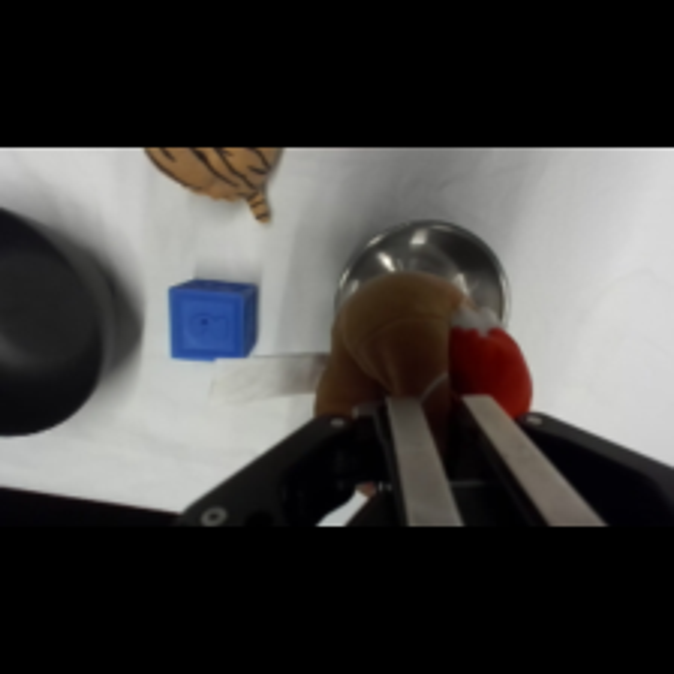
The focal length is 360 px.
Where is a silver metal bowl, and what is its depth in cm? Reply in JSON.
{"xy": [425, 257], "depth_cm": 29.0}
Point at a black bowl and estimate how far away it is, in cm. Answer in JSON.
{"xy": [52, 344], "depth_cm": 31.8}
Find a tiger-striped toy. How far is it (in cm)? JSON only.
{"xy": [221, 170], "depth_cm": 23.3}
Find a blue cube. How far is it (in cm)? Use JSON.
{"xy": [212, 320], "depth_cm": 27.0}
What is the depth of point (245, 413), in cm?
34.3
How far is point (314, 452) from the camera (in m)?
0.098
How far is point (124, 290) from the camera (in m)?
0.309
